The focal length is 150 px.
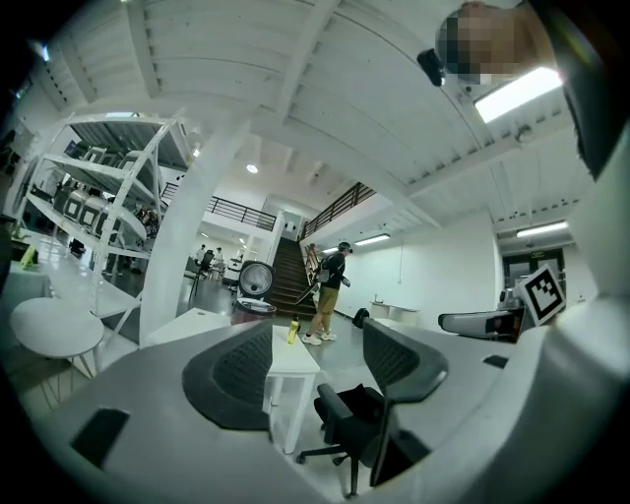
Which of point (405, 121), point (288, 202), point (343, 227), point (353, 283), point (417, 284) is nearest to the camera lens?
point (405, 121)

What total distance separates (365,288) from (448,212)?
2.765m

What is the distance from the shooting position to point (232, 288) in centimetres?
415.1

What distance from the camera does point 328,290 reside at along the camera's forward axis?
2.241 meters

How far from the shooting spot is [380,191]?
6.599ft

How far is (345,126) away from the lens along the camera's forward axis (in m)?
1.373

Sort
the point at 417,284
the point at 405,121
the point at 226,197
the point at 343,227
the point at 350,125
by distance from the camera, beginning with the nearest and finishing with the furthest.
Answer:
the point at 405,121
the point at 350,125
the point at 417,284
the point at 343,227
the point at 226,197

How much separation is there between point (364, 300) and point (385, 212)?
247.9cm

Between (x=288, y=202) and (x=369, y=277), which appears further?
(x=288, y=202)

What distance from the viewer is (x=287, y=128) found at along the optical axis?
135.6 centimetres

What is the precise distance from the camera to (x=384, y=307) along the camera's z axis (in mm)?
2965

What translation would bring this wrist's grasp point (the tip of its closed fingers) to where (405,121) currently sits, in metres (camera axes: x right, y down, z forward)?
(0.890, -1.385, 1.009)

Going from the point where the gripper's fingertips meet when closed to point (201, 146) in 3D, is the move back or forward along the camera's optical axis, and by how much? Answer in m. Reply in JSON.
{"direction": "forward", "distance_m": 0.840}

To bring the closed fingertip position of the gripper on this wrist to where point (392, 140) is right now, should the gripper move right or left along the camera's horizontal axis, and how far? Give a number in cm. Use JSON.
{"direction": "right", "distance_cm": 84.8}

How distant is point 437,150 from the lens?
1279mm

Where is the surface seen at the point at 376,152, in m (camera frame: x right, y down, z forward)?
(0.733, -1.236, 1.612)

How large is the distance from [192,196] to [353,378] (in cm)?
238.3

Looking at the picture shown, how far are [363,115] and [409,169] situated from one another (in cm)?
100.5

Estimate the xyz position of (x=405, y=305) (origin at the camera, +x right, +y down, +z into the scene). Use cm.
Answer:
(184.9, 121.1, 280.0)

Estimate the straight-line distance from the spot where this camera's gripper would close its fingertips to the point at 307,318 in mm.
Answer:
3516

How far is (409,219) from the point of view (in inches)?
112.99

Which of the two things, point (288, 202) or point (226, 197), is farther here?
point (288, 202)

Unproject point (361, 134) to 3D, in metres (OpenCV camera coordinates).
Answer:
(0.498, -1.334, 1.426)

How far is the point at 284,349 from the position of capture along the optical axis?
2.397 ft

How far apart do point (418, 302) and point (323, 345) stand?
6.660 feet

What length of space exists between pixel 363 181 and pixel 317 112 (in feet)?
3.447

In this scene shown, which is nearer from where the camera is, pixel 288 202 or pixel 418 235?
pixel 418 235
